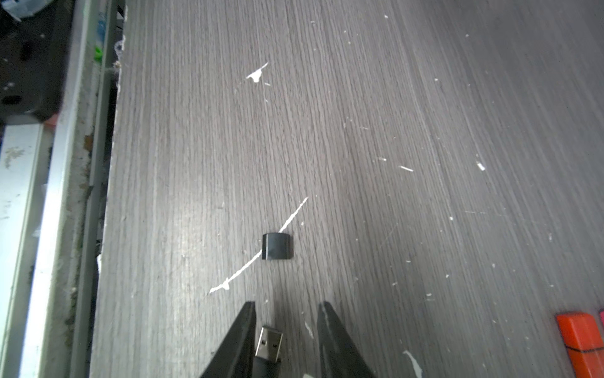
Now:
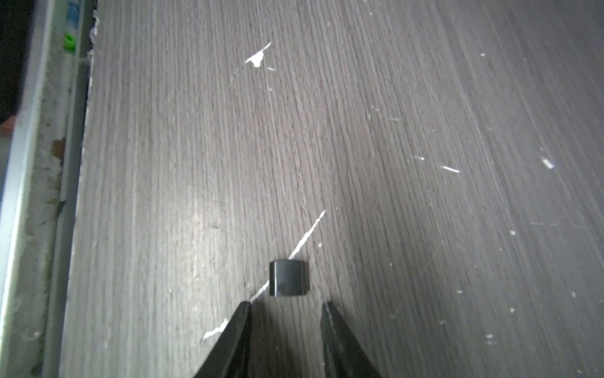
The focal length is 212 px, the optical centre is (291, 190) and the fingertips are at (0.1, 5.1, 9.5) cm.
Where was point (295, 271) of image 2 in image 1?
[282, 242]
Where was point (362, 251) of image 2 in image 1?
[335, 229]
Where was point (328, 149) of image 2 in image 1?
[311, 150]
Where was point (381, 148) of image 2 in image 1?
[353, 150]
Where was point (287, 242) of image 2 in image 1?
[276, 220]
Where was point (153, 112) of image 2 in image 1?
[171, 116]
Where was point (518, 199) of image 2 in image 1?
[456, 193]
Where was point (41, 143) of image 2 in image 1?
[77, 137]
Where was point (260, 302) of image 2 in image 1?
[254, 265]
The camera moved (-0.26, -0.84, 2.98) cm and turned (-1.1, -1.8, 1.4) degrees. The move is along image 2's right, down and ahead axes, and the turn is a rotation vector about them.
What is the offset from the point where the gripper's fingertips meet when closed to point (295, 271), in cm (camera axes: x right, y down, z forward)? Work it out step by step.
Same point in image 1: (282, 242)
Lens distortion: small
Without the rotation = (282, 242) rotated by (1.1, 1.8, -1.4) degrees = (290, 238)
Disparity in y = 238 - 271 = -33 px
Pixels from centre = 238 - 190 = 48 px
Depth = (focal length * move down - pixels from centre * move ahead) / disparity = (212 * (-0.84) - 48 * 2.98) / (-33) = (-178.08 - 143.04) / (-33) = -321.12 / (-33) = 9.7 cm
Right of the camera ≈ 0.2 cm
Down from the camera ≈ 3.5 cm
Offset = (right, down, depth) - fingertips = (0.2, 3.5, 9.7) - (0.1, 5.1, 9.5) = (0.1, -1.6, 0.2) cm
Between the fingers? maybe
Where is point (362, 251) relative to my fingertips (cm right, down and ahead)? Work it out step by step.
Same point in image 1: (335, 229)
Lens distortion: small
Without the rotation = (335, 229) rotated by (1.1, 1.8, -1.4) degrees = (343, 224)
Disparity in y = 224 - 251 = -27 px
Pixels from centre = 224 - 190 = 34 px
Depth = (focal length * move down - pixels from centre * move ahead) / disparity = (212 * (-0.84) - 34 * 2.98) / (-27) = (-178.08 - 101.32) / (-27) = -279.4 / (-27) = 10.3 cm
Right of the camera ≈ 3.5 cm
Down from the camera ≈ 2.8 cm
Offset = (right, down, depth) - fingertips = (3.5, 2.8, 10.3) - (0.1, 5.1, 9.5) = (3.4, -2.3, 0.8) cm
Between the fingers? no
